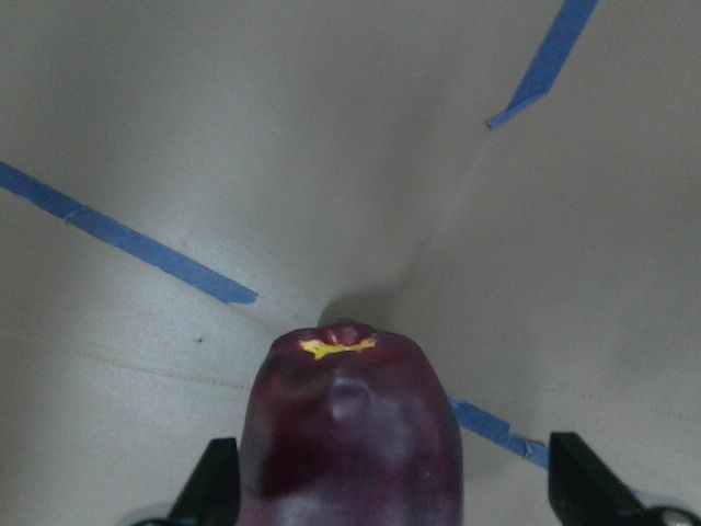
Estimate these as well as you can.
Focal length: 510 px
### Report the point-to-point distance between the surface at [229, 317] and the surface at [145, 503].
0.097 metres

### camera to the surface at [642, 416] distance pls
0.188 metres

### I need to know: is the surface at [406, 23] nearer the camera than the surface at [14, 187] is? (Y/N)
Y

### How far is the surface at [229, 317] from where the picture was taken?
0.205 metres

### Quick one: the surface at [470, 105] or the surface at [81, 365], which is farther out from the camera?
The surface at [81, 365]

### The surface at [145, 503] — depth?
0.225 metres

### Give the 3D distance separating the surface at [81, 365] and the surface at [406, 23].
0.190 metres

